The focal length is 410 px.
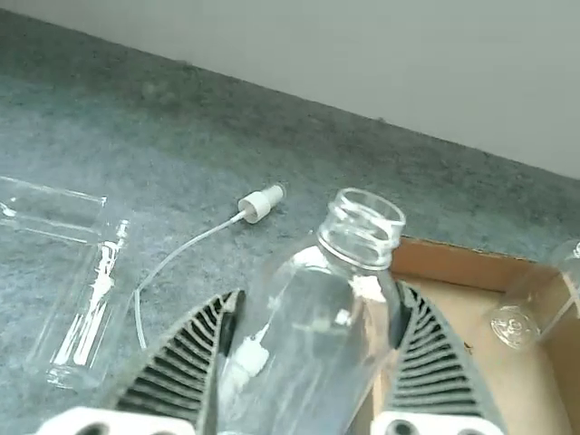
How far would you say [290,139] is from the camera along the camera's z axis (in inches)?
17.15

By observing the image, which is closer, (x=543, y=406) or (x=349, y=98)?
(x=543, y=406)

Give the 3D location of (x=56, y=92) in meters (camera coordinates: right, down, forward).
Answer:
(-0.255, -0.131, 0.429)

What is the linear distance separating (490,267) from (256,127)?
10.52 inches

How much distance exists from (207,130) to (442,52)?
0.251m

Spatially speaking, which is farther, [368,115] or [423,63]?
[368,115]

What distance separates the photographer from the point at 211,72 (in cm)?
50.2

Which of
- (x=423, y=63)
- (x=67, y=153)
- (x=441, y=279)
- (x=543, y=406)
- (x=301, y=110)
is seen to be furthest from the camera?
(x=301, y=110)

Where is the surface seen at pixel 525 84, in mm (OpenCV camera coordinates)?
(225, -133, 410)

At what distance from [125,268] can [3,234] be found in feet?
0.319

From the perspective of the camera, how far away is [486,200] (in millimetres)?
416

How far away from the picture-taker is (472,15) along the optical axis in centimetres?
38.2

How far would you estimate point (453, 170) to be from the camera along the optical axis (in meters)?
0.441

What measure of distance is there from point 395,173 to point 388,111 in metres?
0.092

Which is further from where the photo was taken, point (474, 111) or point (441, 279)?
point (474, 111)

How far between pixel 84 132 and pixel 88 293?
0.603 feet

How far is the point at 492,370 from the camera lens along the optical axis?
291 mm

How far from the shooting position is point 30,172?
351 millimetres

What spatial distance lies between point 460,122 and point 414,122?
5.0 cm

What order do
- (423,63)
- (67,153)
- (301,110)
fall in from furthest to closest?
(301,110)
(423,63)
(67,153)

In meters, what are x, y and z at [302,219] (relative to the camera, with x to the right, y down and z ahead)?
(0.002, 0.002, 0.361)

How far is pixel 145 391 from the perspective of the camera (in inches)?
3.22

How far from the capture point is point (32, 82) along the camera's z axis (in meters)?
0.435
